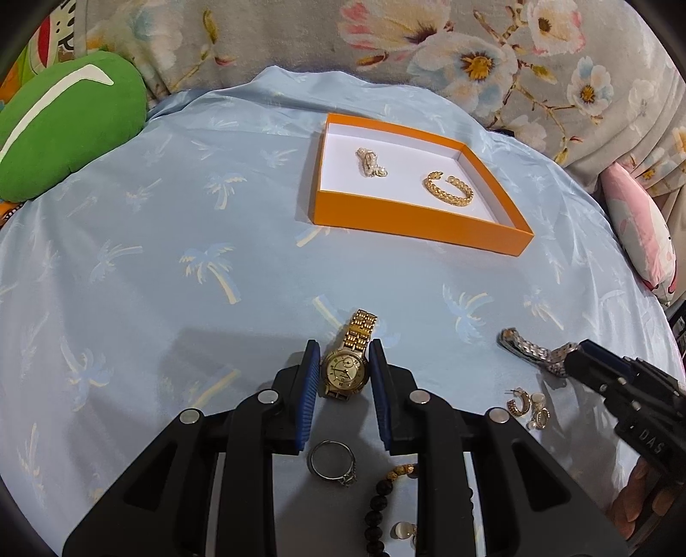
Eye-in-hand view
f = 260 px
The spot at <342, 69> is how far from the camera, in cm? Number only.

35.5

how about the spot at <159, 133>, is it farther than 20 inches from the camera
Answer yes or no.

no

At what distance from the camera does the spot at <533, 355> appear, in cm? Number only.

14.4

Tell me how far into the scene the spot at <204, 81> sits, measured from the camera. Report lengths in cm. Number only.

32.9

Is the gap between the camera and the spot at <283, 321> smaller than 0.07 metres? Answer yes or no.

no

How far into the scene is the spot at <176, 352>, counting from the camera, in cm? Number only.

11.5

